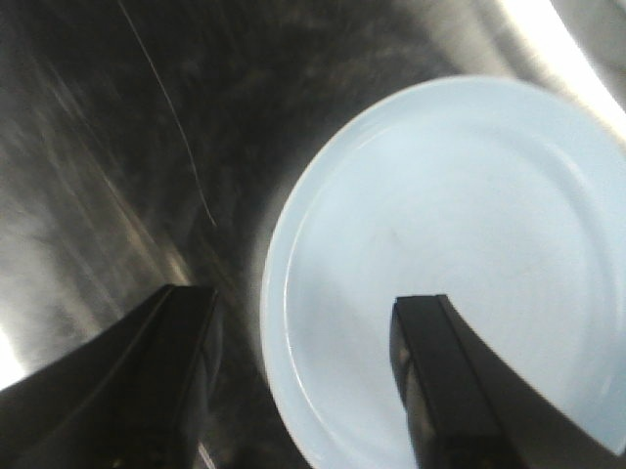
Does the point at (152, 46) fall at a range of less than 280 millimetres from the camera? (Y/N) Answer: Y
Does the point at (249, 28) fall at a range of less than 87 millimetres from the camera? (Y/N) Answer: N
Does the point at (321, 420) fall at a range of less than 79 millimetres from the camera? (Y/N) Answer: N
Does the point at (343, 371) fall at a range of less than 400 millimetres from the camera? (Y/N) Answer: Y
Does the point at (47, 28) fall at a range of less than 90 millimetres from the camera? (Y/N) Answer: N
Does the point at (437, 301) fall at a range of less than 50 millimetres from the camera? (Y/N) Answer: N
